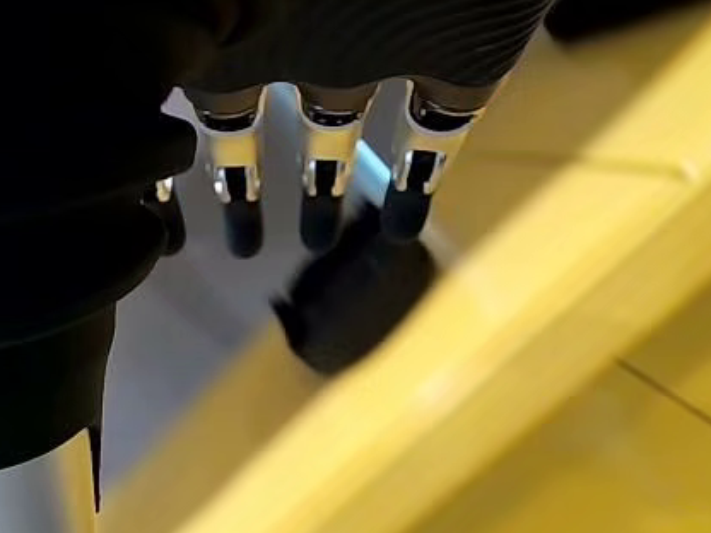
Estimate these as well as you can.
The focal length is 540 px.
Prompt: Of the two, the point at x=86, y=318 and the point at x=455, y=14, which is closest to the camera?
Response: Looks like the point at x=86, y=318.

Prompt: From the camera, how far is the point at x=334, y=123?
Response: Its depth is about 157 millimeters.

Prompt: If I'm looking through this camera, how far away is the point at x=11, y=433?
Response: That's 58 millimeters.

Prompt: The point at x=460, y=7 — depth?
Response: I'd say 85 millimeters.

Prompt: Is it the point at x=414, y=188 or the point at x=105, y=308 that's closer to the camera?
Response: It looks like the point at x=105, y=308 is nearer.

